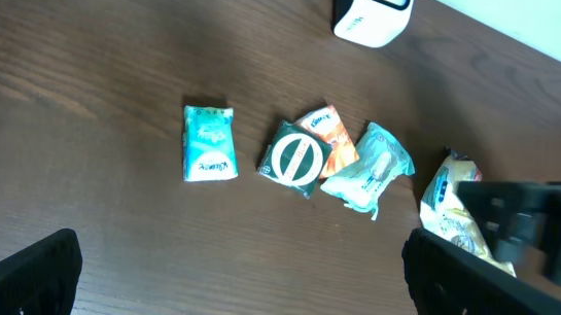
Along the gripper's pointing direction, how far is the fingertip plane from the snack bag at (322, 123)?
0.283 m

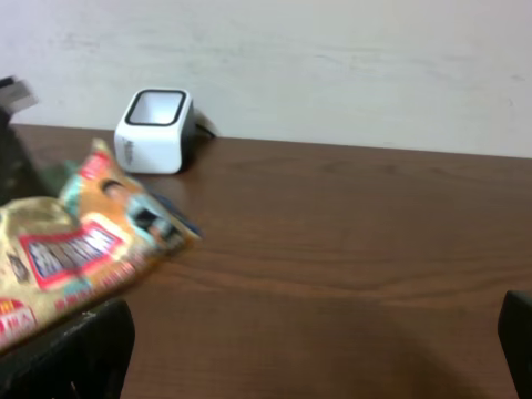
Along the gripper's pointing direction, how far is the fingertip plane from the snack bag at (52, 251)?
0.155 m

